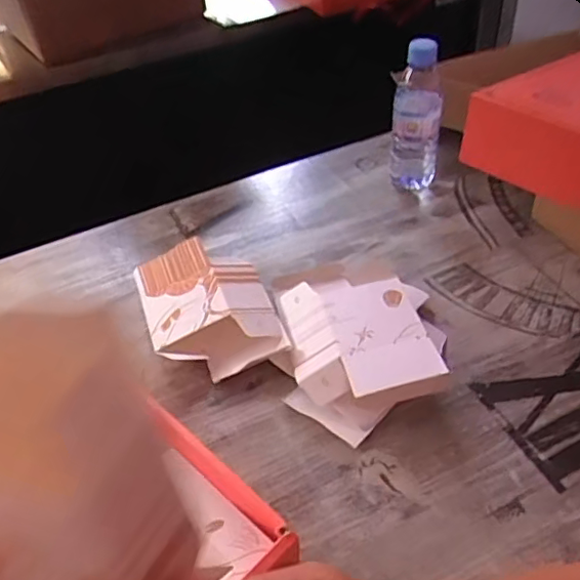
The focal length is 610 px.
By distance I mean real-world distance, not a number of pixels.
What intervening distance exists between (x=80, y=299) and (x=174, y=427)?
288 mm

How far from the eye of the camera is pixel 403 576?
1.483 feet

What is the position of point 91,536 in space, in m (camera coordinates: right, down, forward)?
(-0.074, 0.092, 0.228)

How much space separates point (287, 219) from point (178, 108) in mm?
562

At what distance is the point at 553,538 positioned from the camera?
0.468m

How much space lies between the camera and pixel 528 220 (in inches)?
28.78

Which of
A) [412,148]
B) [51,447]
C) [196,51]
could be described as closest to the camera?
[51,447]

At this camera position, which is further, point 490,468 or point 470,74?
point 470,74

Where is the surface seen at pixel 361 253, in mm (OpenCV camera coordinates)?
(84, -43, 720)

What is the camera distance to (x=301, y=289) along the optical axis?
641mm

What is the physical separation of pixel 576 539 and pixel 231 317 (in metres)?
0.354

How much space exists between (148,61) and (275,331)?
71.5 cm

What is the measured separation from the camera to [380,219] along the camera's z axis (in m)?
0.759

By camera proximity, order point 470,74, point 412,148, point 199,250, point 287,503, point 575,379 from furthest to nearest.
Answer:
1. point 470,74
2. point 412,148
3. point 199,250
4. point 575,379
5. point 287,503

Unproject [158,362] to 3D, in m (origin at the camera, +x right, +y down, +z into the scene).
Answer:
(-0.133, 0.073, 0.614)

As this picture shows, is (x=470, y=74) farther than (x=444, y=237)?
Yes

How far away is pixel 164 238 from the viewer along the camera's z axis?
2.534ft

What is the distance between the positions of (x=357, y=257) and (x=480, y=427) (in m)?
0.252

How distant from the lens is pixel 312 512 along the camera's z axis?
498 mm

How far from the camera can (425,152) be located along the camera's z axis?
0.772 meters

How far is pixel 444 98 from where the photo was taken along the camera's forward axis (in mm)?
757

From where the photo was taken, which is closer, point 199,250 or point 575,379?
point 575,379

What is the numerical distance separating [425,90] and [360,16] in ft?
0.933
